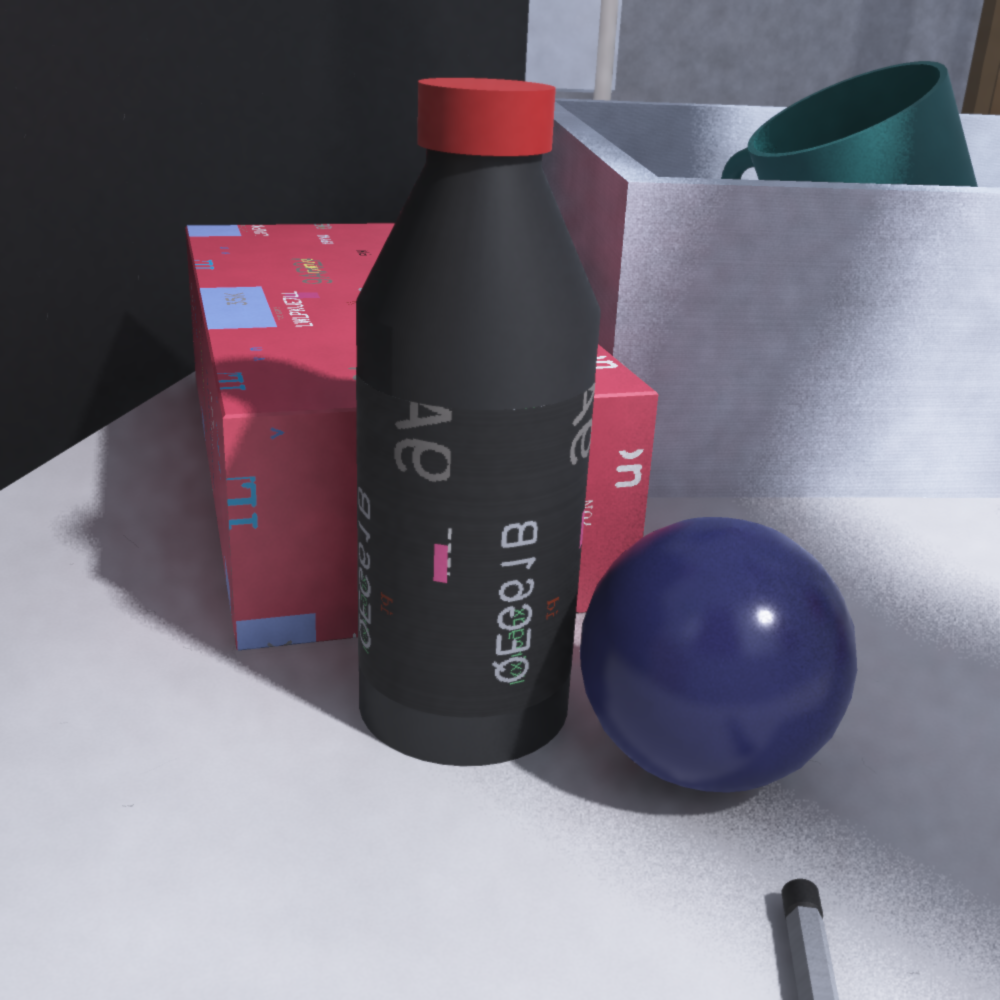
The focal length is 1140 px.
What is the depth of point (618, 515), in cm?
35.1
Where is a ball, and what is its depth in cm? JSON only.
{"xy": [718, 654], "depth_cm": 24.9}
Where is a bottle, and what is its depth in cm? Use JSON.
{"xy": [473, 438], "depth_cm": 25.3}
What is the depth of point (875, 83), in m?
0.54
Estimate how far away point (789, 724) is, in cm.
25.3
